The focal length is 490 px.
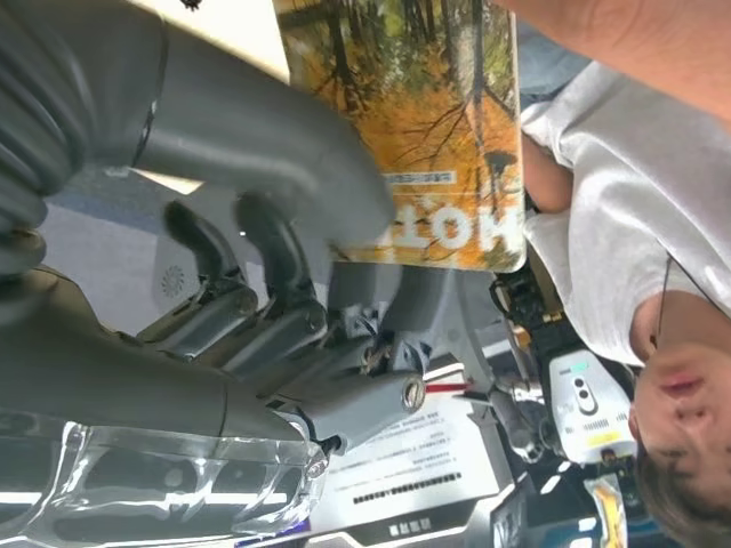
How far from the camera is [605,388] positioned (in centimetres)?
169.0

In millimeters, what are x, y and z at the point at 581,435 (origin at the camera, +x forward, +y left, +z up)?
(1706, -770, -574)

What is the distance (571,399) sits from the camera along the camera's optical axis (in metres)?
1.728

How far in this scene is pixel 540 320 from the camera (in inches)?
75.74

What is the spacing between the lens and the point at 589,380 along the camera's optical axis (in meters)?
1.714

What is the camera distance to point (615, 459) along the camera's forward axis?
5.502 ft

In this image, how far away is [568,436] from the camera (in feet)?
5.660

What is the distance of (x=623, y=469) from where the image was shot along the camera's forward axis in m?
1.676

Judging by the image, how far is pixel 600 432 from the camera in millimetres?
1683

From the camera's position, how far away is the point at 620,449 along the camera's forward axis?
1663mm
